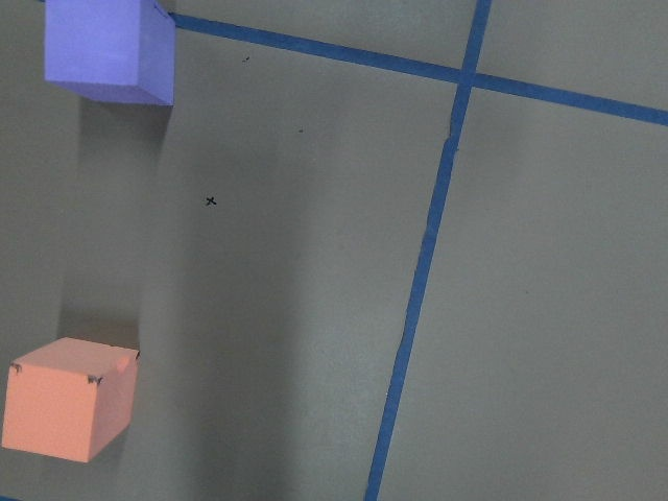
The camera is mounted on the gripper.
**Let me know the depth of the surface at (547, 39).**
34.5 centimetres

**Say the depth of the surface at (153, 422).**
38.0 centimetres

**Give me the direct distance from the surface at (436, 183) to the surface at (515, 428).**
19.8 centimetres

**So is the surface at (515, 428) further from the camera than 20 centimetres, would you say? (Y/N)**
Y

